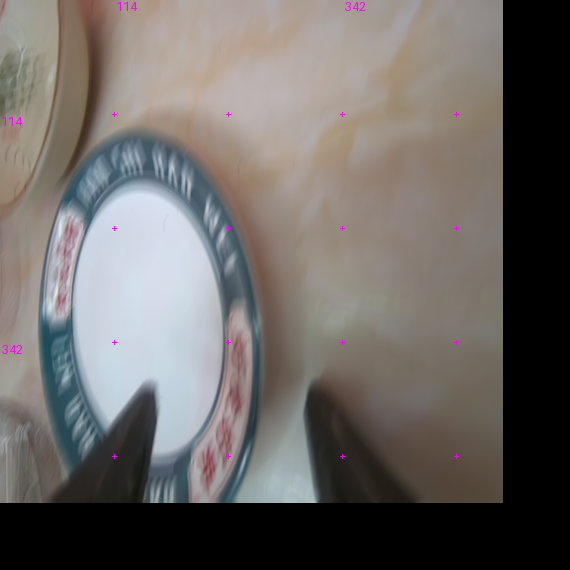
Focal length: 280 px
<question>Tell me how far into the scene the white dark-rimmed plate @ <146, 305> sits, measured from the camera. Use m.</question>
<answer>0.150 meters</answer>
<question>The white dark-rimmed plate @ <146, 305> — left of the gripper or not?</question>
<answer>yes</answer>
